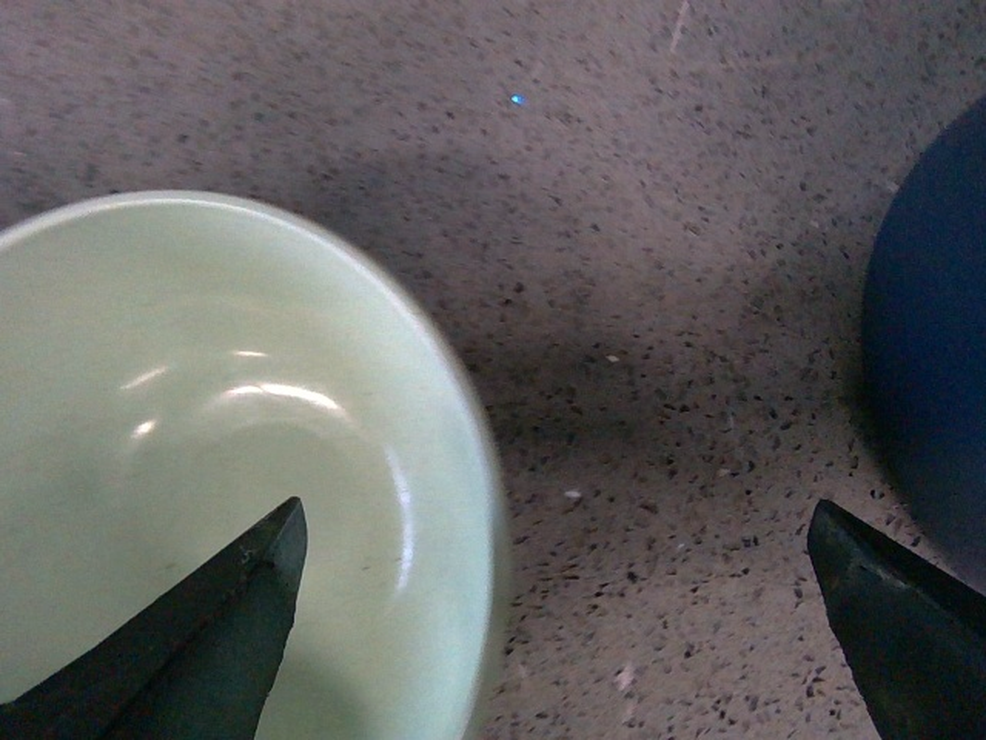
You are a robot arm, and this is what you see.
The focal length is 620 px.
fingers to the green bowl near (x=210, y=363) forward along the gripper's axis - 0.049 m
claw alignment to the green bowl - 0.074 m left / 0.002 m up
